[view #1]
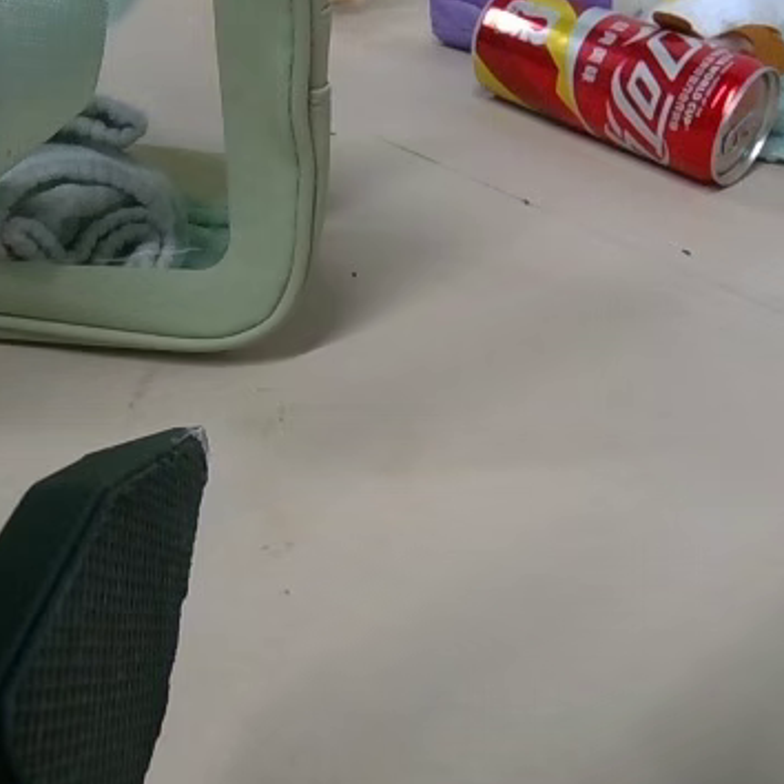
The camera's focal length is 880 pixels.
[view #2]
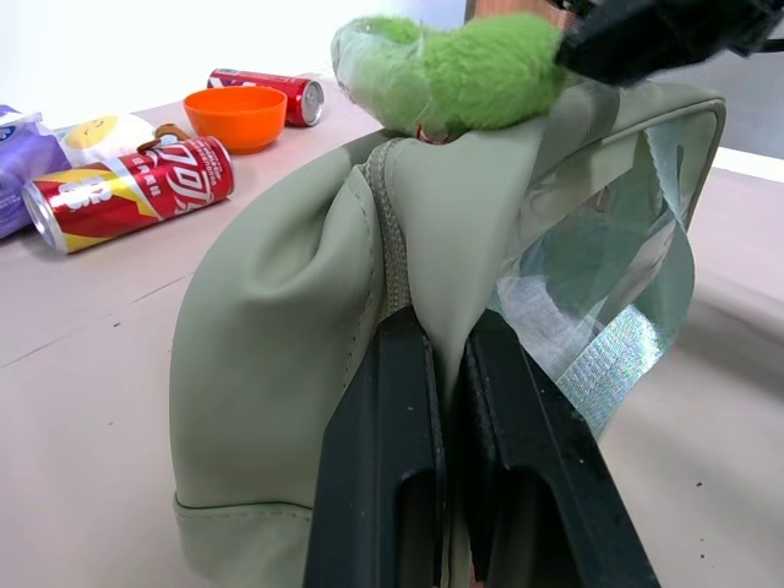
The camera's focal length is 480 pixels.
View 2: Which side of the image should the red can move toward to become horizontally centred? Right
